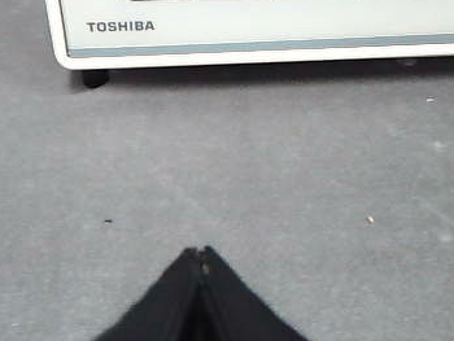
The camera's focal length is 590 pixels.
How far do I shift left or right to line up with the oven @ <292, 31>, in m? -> Close to 0.059 m right.
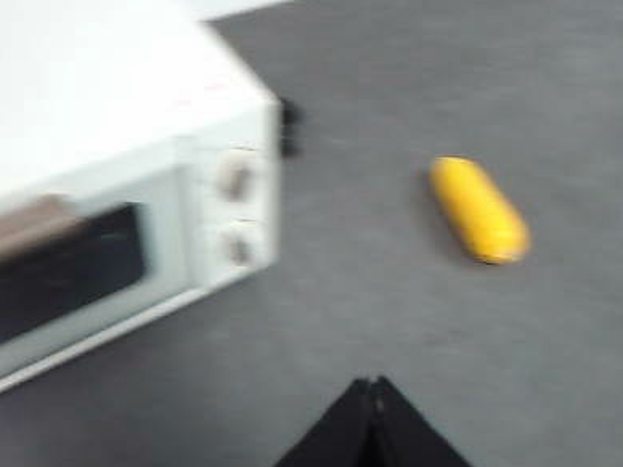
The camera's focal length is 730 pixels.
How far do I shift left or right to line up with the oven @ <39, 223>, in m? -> Close to 0.187 m left.
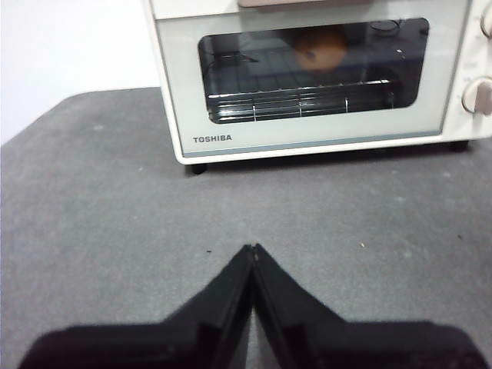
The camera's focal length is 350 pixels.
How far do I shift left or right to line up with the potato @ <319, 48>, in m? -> Close to 0.064 m right.
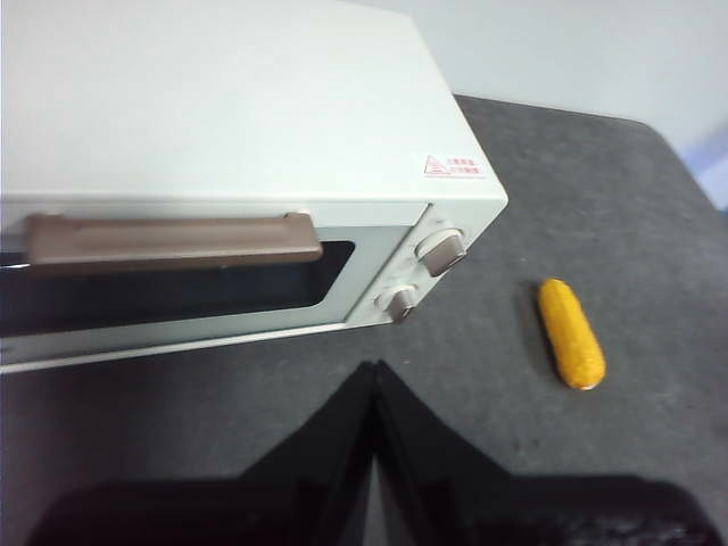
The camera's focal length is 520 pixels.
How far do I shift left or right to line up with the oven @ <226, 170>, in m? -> Close to 0.078 m left.
